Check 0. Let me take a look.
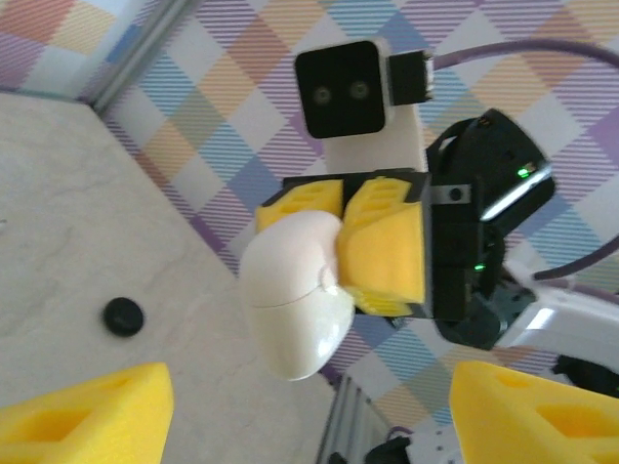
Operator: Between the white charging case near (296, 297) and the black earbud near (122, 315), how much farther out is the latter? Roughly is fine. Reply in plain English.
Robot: From the viewpoint, the black earbud near (122, 315) is farther than the white charging case near (296, 297) by approximately 358 mm.
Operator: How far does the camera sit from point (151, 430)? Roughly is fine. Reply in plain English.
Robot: The distance between the lens and point (151, 430) is 82 mm.
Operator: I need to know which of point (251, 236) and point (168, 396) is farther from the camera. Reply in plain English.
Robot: Comparing point (168, 396) and point (251, 236), the more distant object is point (251, 236).
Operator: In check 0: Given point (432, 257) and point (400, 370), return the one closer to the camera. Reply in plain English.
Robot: Weighing point (432, 257) against point (400, 370) for camera distance, the nearer is point (432, 257).
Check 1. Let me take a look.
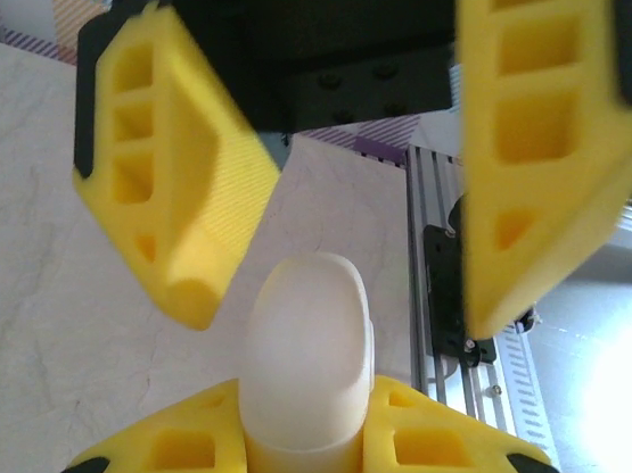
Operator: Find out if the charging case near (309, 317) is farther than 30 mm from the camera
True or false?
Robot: true
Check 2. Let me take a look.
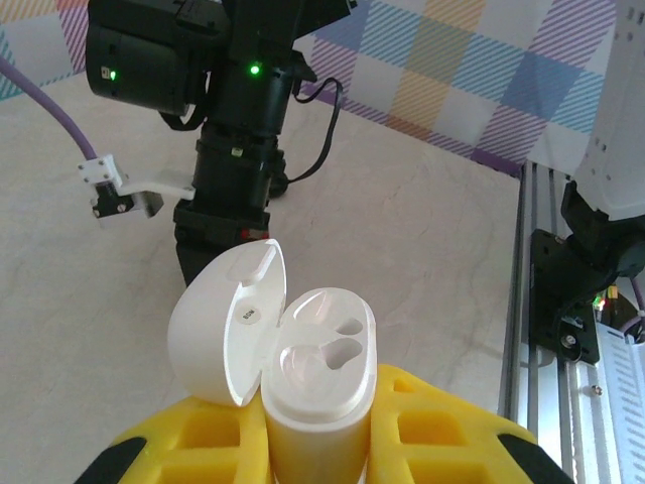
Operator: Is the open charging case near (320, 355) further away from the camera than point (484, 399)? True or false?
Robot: false
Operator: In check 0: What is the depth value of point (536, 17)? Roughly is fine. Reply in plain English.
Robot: The photo places point (536, 17) at a depth of 627 mm.
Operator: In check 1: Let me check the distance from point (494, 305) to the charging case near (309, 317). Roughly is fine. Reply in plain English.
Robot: Point (494, 305) and the charging case near (309, 317) are 28 mm apart.
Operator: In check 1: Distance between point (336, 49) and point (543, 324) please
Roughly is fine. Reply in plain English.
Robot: Between point (336, 49) and point (543, 324), the distance is 537 mm.
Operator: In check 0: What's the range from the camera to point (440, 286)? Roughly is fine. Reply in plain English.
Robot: The distance from the camera to point (440, 286) is 181 mm.
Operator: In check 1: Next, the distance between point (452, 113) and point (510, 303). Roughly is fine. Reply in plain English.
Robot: The straight-line distance between point (452, 113) and point (510, 303) is 734 mm.
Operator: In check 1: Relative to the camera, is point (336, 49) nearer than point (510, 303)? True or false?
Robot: false
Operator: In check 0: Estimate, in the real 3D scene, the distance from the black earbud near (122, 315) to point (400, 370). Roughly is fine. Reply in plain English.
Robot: The direct distance between the black earbud near (122, 315) and point (400, 370) works out to 550 mm.
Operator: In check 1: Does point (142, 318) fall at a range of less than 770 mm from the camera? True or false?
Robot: true
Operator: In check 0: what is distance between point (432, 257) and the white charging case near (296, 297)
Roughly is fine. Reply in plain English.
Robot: Measured point to point, point (432, 257) and the white charging case near (296, 297) are 102 mm apart.
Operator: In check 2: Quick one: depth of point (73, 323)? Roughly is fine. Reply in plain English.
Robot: Looking through the camera, point (73, 323) is about 334 mm away.
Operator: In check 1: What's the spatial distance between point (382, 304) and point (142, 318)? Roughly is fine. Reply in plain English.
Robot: A string stretched from point (382, 304) to point (142, 318) would measure 252 mm.
